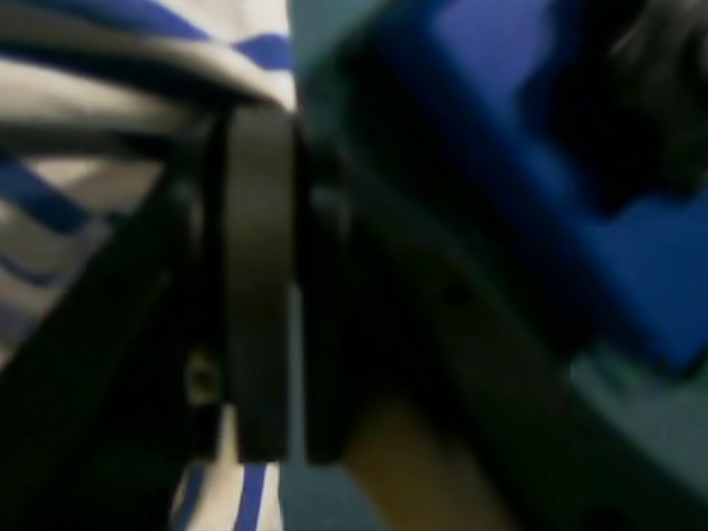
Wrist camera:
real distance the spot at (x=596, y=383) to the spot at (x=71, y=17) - 206 millimeters.
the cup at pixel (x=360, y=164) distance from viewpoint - Can't see any cup.
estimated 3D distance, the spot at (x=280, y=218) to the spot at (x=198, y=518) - 139 millimeters.
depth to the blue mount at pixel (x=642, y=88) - 191 millimeters.
